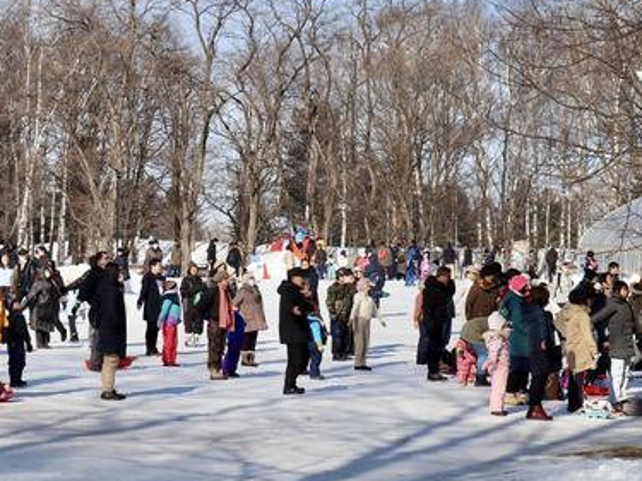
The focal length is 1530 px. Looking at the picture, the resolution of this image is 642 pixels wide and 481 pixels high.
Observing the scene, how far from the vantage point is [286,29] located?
6420 cm

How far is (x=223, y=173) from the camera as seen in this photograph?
251 feet

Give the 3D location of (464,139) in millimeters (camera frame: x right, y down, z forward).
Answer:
(6237, -4395, 66971)

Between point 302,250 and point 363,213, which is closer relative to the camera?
point 302,250

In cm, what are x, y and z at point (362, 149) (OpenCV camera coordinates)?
(199, -441, 7459)

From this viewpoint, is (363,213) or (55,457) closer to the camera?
(55,457)

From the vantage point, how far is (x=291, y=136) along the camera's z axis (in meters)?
77.1

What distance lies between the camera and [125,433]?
1522 centimetres

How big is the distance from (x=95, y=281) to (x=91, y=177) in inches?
1510

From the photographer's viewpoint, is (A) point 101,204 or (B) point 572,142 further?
(A) point 101,204

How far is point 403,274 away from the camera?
5939cm

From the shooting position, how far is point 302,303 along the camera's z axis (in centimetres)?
1937

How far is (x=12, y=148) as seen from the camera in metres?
63.2

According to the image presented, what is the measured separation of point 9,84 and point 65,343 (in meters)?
34.4

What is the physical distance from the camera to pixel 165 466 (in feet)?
42.7

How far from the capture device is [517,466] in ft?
44.7

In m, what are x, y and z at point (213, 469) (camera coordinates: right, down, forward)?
(-0.91, 1.94, 12.95)

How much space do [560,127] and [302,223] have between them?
66159 millimetres

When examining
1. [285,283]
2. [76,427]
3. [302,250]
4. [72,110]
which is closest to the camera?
[76,427]

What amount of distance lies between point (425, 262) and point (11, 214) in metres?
22.9

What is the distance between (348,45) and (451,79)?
8143 mm

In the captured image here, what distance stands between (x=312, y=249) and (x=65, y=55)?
15211 mm

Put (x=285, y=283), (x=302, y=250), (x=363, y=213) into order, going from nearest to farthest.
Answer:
1. (x=285, y=283)
2. (x=302, y=250)
3. (x=363, y=213)
